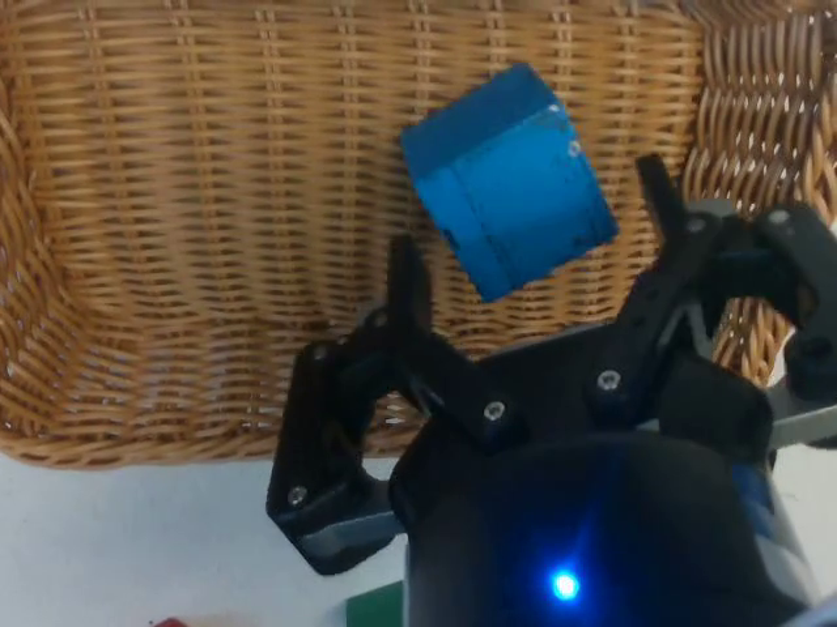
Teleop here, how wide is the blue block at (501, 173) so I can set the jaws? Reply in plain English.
About 1.9 in across.

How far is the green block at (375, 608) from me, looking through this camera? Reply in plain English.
Estimated at 17.4 in.

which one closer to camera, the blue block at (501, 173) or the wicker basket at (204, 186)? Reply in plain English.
The blue block is closer.

